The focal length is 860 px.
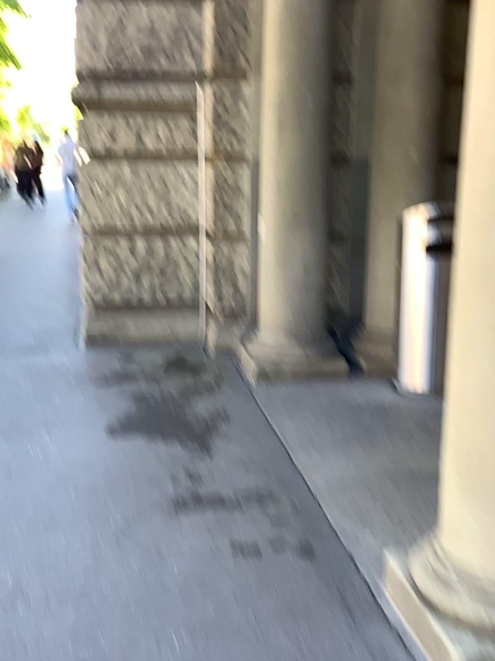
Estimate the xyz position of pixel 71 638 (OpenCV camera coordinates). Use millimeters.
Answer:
(-507, 882, 2496)

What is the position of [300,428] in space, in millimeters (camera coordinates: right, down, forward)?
(269, 491, 4352)

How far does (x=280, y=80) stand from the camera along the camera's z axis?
4.86 meters

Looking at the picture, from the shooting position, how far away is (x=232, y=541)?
3.11 metres

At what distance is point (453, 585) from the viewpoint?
233 cm

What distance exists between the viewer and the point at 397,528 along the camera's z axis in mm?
3181

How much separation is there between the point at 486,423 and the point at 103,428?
2.51 metres

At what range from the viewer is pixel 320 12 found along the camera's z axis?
15.8ft

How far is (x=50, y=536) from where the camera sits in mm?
3145

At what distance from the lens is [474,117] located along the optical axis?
2155 mm

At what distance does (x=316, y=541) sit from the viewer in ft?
10.2

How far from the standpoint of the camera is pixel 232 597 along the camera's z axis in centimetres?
271

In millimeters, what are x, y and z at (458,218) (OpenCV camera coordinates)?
(540, -288, 2200)
